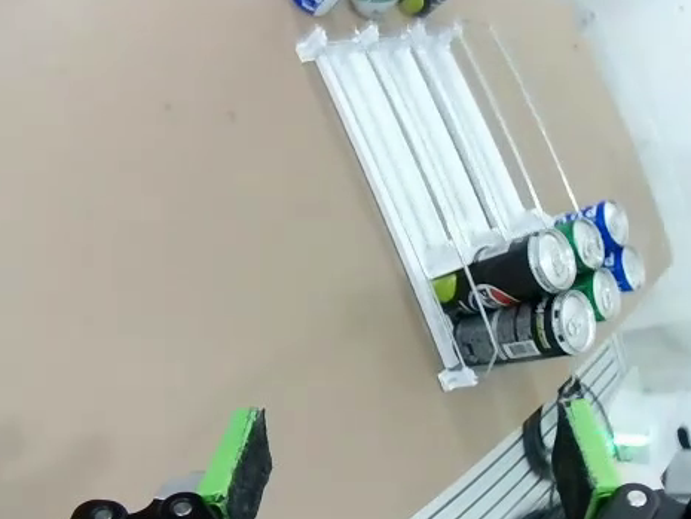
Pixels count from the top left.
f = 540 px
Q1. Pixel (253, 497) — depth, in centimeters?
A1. 12.1 centimeters

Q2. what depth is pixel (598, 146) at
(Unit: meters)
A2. 0.842 meters

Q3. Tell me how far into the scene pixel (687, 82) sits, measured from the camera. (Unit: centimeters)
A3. 154.0 centimeters

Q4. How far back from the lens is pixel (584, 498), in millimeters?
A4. 101 millimeters

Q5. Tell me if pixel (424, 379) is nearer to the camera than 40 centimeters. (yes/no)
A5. no

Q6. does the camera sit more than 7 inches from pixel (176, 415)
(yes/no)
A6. yes

